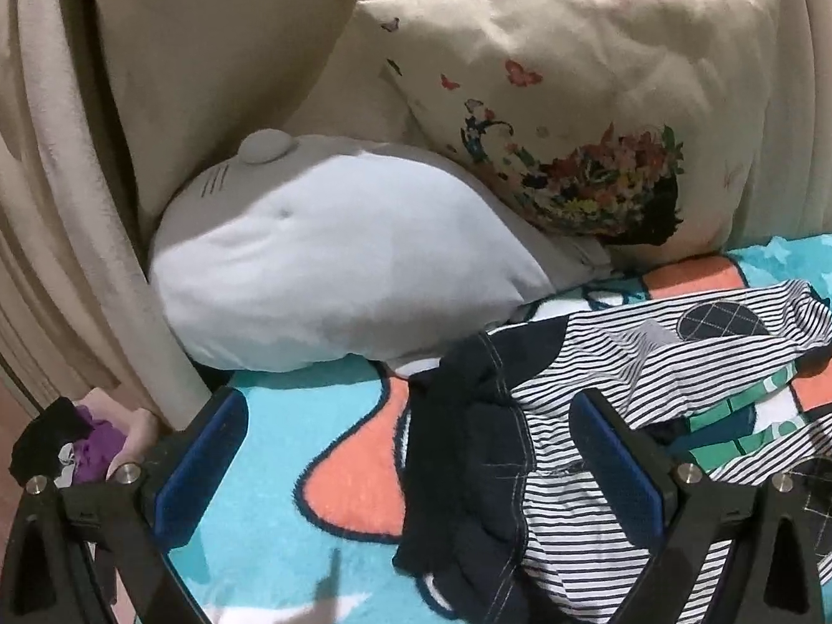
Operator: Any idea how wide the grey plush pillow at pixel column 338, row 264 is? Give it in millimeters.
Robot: 192 mm
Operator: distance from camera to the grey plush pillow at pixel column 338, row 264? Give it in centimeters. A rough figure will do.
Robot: 29 cm
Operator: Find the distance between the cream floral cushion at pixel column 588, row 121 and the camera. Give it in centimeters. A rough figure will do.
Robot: 25 cm
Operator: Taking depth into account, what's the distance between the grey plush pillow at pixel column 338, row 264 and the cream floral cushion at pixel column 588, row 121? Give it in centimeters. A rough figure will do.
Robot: 22 cm
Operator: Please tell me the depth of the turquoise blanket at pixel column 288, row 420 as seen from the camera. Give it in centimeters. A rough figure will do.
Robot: 31 cm
